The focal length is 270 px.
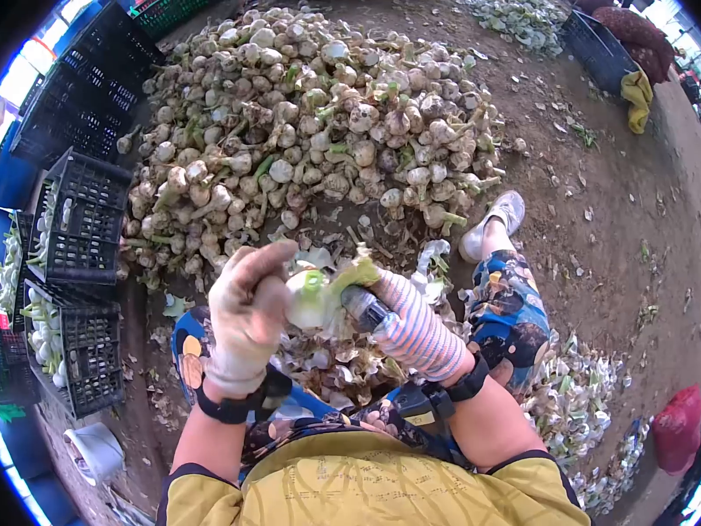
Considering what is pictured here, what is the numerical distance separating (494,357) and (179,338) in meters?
0.470

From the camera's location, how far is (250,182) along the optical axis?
56.6cm

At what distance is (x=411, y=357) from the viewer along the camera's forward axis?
210mm

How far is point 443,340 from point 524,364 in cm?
13.9

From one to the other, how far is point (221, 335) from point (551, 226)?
0.834 meters

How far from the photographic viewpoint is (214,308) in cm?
20.4

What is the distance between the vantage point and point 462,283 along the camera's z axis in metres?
0.620

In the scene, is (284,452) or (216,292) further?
(284,452)

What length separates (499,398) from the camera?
225 mm

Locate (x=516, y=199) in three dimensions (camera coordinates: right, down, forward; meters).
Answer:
(0.424, -0.169, 0.588)

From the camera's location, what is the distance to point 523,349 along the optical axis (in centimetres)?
25.6

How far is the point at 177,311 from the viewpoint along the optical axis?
1.934 ft

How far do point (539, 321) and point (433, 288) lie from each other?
0.332 metres

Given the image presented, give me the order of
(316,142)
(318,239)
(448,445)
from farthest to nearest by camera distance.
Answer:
(318,239) → (316,142) → (448,445)

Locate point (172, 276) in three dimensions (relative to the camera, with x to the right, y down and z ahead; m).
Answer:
(-0.493, 0.032, 0.627)

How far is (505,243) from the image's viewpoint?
48.1cm

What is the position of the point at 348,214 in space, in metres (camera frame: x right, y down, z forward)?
(-0.004, -0.114, 0.631)

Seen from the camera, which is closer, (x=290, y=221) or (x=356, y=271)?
(x=356, y=271)

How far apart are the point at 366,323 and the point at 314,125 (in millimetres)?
473

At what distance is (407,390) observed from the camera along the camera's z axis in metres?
0.225

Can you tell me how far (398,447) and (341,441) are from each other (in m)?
0.073

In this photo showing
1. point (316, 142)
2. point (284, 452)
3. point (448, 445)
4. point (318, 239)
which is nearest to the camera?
point (448, 445)

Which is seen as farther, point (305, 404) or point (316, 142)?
point (316, 142)
